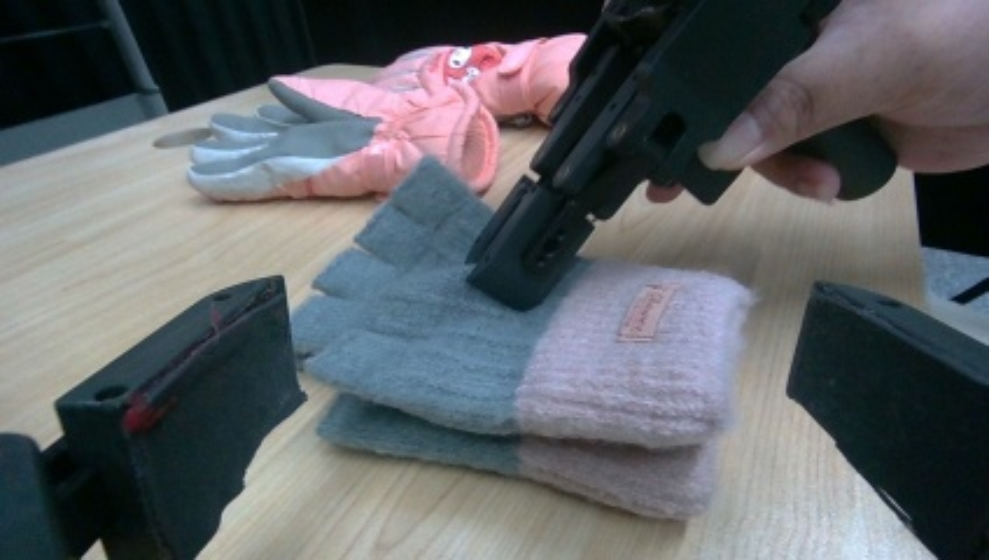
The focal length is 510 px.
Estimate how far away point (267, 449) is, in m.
0.163
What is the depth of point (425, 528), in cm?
13.8
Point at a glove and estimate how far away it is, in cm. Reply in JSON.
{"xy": [339, 145], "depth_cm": 29.7}
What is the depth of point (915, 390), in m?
0.071
